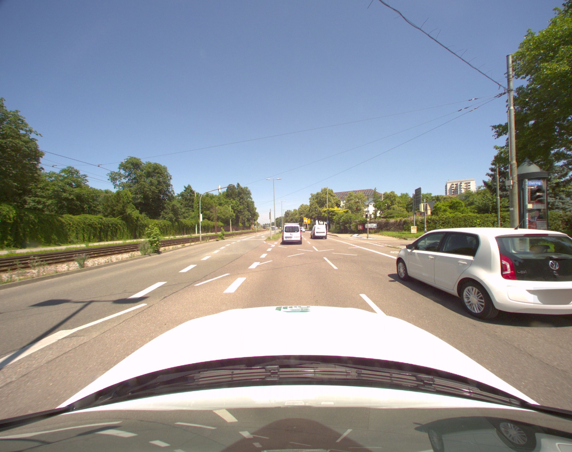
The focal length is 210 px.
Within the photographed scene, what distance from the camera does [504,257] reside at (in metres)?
3.10

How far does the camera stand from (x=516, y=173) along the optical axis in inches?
465

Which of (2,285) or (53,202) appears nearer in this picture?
(2,285)

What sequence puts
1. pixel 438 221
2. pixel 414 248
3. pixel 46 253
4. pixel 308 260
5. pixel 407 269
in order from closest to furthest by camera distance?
pixel 414 248 < pixel 407 269 < pixel 308 260 < pixel 46 253 < pixel 438 221

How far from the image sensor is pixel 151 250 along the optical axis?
13.2m

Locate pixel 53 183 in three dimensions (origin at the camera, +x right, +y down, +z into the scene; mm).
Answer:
(-25306, -4311, 22927)

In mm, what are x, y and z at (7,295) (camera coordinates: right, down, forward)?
(-7009, 1743, 5312)

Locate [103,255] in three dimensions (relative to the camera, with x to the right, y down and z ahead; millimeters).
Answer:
(-11598, 1904, 13288)

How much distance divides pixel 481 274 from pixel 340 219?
41.0 m

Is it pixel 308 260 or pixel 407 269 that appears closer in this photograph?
pixel 407 269

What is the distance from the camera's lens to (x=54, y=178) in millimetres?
23750

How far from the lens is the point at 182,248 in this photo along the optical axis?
56.8ft

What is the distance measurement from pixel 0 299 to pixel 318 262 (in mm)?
9037

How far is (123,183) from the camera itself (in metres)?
37.2

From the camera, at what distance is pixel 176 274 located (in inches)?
284

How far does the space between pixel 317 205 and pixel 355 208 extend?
45.9ft

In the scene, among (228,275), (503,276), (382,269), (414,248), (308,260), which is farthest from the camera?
(308,260)

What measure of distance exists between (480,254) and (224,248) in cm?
1469

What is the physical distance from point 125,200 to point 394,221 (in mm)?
38228

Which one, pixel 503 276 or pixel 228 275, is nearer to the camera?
pixel 503 276

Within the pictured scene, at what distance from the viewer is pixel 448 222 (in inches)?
1110

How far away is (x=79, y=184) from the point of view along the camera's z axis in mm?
25471

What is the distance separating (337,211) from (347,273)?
44.5 m
